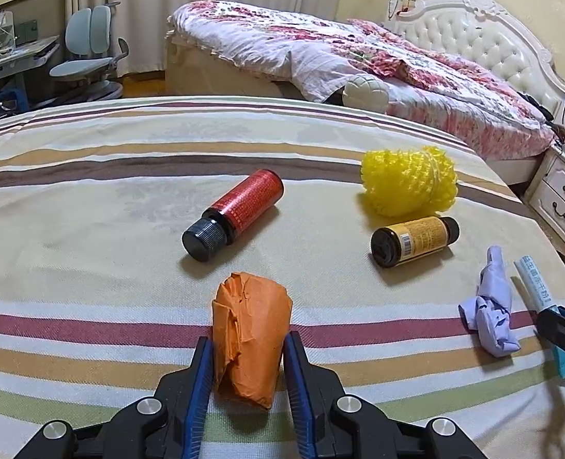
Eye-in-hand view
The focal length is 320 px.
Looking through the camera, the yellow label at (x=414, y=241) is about 17.0 cm away.
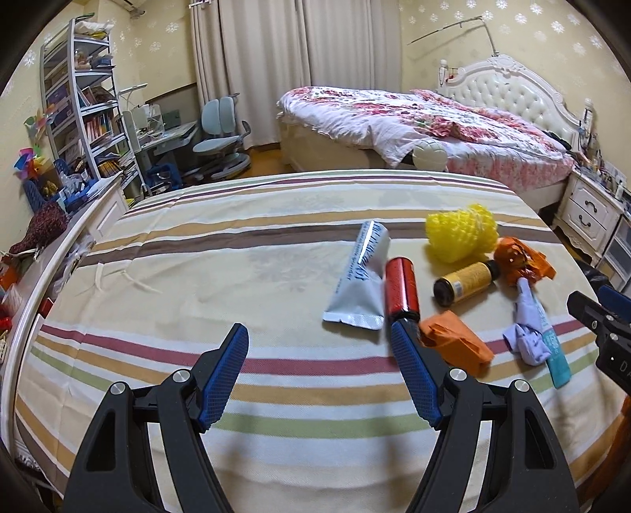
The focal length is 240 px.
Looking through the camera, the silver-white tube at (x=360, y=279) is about 17.1 cm away.
